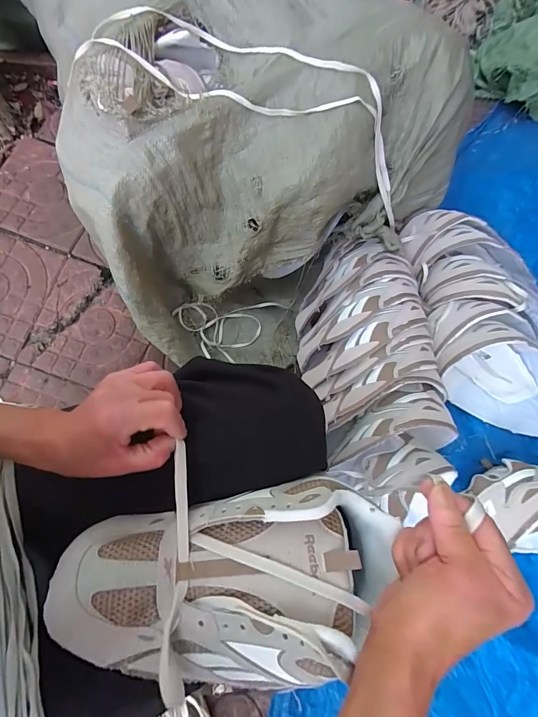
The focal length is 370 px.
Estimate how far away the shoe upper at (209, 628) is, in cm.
25.9
